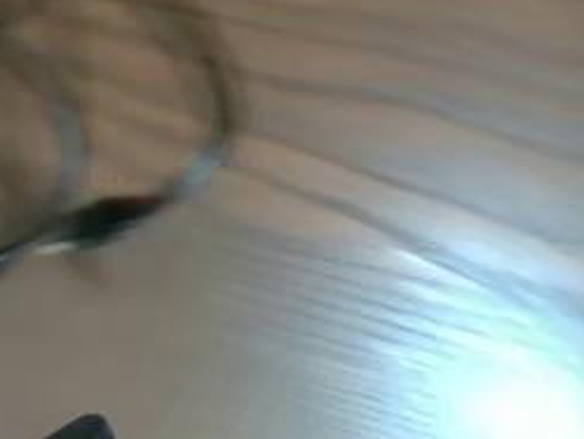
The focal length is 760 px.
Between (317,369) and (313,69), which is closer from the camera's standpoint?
(313,69)

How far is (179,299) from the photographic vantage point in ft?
0.962

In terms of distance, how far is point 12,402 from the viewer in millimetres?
363

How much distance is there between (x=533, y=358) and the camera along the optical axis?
0.225 meters

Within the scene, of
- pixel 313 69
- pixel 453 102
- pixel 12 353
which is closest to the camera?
pixel 453 102

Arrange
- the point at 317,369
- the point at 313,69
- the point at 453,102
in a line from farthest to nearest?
1. the point at 317,369
2. the point at 313,69
3. the point at 453,102

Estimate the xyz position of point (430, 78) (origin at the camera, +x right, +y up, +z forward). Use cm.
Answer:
(4.1, 4.1, 21.7)

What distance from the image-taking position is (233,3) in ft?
0.804

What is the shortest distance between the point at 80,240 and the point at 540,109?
0.615ft

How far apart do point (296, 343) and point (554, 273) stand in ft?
0.320

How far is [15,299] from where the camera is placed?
34.1cm

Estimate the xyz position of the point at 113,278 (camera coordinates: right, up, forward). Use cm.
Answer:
(-6.6, -2.2, 30.8)

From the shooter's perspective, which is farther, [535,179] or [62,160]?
[62,160]

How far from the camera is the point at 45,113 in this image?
301 mm

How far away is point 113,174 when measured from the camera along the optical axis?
29.3 centimetres

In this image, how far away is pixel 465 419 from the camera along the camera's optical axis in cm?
24.3

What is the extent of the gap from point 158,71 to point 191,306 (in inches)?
3.36

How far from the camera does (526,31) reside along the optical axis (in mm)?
199

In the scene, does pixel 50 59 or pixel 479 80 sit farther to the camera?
pixel 50 59

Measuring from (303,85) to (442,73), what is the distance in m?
0.046

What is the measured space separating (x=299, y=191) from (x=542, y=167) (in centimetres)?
8.2

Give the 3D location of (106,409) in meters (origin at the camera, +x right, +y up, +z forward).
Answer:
(-0.074, -0.078, 0.332)
